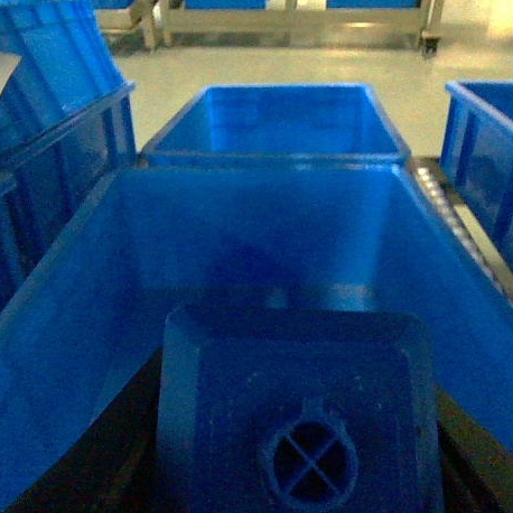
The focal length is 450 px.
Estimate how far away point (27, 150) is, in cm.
55.4
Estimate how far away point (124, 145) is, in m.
0.88
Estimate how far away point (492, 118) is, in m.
0.64
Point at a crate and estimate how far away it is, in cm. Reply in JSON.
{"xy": [242, 126], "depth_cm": 91.2}
